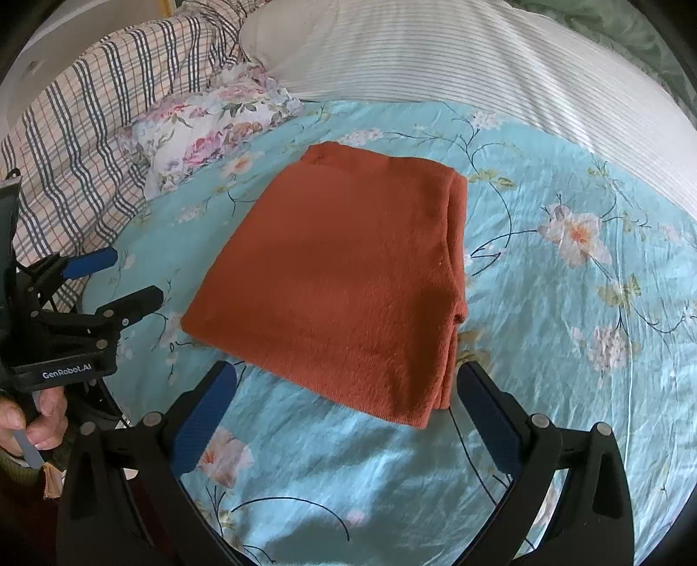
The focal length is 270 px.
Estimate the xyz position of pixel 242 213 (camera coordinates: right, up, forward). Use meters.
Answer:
(-0.146, 0.105, 0.347)

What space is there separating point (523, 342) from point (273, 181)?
31.4cm

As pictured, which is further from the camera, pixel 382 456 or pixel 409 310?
pixel 409 310

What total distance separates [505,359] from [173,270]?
0.381 meters

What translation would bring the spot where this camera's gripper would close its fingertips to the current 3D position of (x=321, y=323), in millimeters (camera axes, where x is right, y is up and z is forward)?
(-19, 11, 63)

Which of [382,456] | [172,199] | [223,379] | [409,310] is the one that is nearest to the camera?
[223,379]

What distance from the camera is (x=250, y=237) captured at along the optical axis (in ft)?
0.816

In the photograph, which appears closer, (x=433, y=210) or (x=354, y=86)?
(x=433, y=210)

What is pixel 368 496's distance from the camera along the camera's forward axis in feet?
0.444

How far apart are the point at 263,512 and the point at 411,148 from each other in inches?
18.37

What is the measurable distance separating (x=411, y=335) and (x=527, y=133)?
17.51 inches

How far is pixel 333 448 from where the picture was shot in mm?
159

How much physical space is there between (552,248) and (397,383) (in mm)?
232

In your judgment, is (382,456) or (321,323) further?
(321,323)

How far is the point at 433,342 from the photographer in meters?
0.162

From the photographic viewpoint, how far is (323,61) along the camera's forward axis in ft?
1.446

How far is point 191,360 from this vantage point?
211mm

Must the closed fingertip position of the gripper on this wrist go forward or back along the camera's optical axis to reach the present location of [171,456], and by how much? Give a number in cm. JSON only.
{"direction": "back", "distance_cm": 7.5}

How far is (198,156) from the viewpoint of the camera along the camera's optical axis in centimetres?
48.6

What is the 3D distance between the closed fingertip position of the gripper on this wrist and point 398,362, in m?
0.052

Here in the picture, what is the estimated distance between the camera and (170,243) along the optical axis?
34.1 cm

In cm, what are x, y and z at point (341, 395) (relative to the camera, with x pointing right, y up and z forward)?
(-0.3, -7.0, 16.6)

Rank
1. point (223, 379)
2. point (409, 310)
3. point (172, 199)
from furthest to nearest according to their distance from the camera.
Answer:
point (172, 199)
point (409, 310)
point (223, 379)

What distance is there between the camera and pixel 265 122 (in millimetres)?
525

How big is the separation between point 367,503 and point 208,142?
67.2 cm

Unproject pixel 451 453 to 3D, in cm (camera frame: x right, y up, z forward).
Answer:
(6.8, -10.7, 14.0)

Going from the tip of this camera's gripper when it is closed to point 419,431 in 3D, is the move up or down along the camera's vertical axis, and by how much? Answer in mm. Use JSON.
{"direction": "down", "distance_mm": 61}
